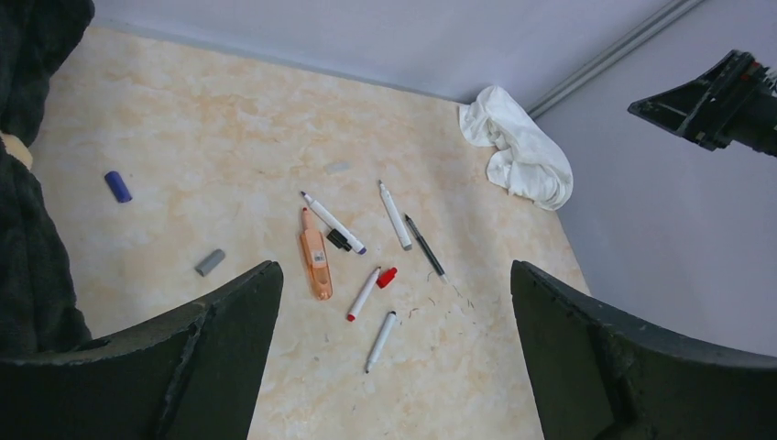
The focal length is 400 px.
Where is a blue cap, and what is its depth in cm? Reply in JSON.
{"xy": [117, 187], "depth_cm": 38.1}
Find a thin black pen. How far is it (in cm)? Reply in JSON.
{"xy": [425, 247], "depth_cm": 58.7}
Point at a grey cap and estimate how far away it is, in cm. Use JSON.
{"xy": [210, 263], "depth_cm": 40.1}
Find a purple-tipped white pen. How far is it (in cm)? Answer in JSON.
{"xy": [333, 223], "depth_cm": 50.7}
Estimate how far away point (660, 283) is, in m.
0.78
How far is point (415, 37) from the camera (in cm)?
64.0
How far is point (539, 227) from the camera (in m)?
0.80
